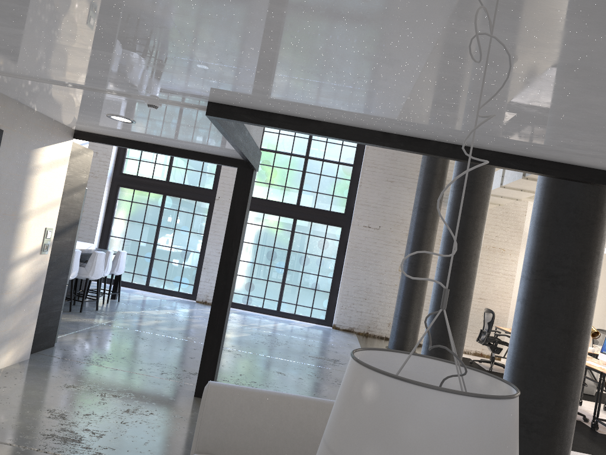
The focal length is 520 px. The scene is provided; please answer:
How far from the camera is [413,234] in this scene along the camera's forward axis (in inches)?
392

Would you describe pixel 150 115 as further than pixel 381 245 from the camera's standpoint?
No

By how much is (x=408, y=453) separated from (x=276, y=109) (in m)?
2.41

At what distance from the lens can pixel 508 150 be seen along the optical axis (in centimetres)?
295

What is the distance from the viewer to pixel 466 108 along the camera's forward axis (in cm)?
235

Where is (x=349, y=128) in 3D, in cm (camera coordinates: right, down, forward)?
(27, -62, 305)

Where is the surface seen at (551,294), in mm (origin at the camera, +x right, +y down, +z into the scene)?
(1760, 419, 3720)

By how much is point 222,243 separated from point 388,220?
3646mm

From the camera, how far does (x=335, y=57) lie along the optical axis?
2044mm

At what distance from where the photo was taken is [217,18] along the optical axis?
1.88 m

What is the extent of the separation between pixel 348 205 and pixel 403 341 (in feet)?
10.9

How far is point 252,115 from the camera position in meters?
3.08

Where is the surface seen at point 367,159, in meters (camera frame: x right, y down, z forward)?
(1.39, -1.65, 11.40)

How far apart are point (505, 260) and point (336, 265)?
3606mm

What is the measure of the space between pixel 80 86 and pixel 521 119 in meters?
2.61

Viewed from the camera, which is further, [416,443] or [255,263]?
[255,263]

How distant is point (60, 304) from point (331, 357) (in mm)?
4021

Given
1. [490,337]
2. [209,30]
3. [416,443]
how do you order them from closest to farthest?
[416,443] < [209,30] < [490,337]

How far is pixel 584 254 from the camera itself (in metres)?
3.69

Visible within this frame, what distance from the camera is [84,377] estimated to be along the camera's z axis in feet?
15.9

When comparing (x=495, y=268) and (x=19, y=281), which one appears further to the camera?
(x=495, y=268)

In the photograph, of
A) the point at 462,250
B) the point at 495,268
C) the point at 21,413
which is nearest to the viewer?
the point at 21,413

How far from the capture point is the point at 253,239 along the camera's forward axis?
11760 mm
